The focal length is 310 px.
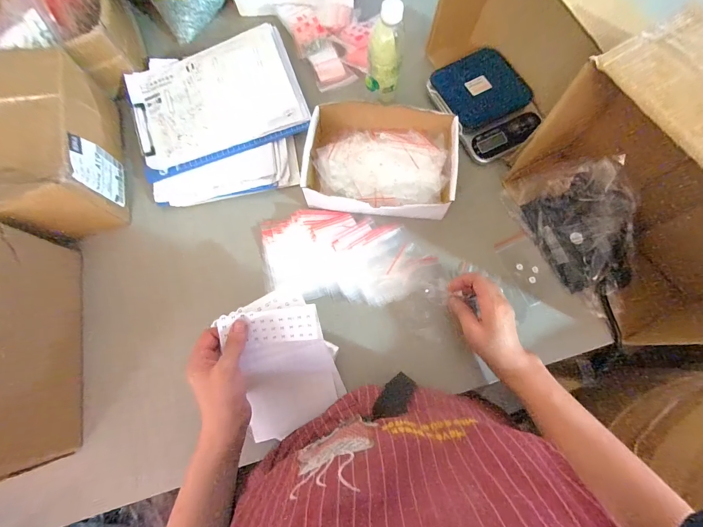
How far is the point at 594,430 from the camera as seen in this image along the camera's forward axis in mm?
351

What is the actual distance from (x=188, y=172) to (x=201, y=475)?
46.0 centimetres

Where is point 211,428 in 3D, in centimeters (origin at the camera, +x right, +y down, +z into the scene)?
(-14.9, 17.5, 33.4)

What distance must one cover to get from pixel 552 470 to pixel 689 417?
358mm

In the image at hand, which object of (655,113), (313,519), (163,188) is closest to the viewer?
(313,519)

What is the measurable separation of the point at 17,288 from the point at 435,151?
0.633m

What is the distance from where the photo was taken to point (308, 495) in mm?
223

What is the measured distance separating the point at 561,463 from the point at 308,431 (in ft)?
0.834

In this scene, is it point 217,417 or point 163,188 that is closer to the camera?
point 217,417

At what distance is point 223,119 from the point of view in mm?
555

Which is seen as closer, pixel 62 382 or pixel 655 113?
pixel 655 113

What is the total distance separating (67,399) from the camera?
474 mm

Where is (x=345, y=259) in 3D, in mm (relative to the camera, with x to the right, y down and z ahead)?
(-9, -7, 505)

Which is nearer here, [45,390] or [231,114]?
[45,390]

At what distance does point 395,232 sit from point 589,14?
35.1 centimetres

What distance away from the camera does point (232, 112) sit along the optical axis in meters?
0.556

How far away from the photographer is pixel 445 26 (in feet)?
1.935

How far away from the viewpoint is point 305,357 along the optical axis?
17.49 inches

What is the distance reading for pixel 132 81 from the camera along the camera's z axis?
0.583m

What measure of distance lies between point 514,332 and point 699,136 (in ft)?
0.864

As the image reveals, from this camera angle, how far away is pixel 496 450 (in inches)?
9.55

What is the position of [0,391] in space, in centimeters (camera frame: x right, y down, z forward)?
(-41.3, 15.0, 36.9)

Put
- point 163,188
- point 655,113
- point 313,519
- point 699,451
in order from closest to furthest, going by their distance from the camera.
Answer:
point 313,519
point 655,113
point 699,451
point 163,188
